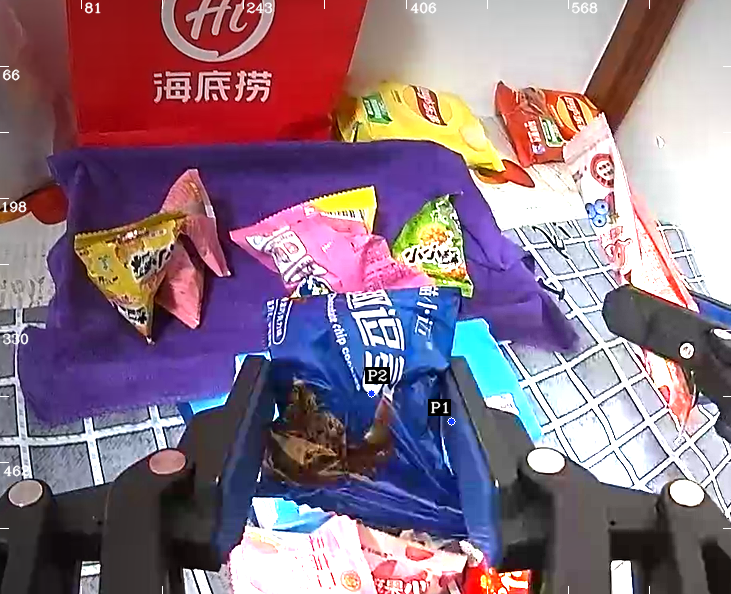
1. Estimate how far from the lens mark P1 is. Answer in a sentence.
The camera is 3.9 in from mark P1.
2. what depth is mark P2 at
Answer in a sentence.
I'd estimate 4.2 in.
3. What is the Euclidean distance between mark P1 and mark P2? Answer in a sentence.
They're about 0.7 in apart.
